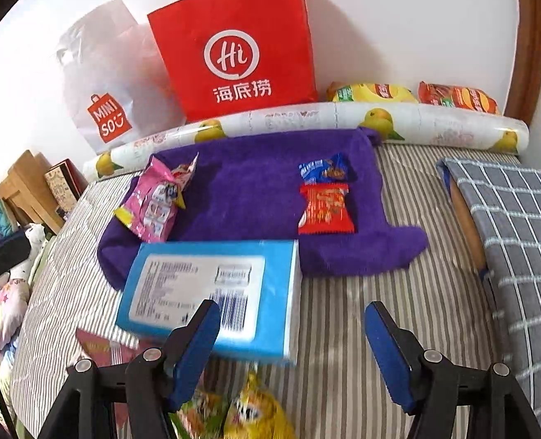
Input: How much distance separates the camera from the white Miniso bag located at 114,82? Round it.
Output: 32cm
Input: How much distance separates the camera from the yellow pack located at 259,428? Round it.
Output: 12cm
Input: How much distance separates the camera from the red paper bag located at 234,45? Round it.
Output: 30cm
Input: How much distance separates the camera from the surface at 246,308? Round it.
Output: 16cm
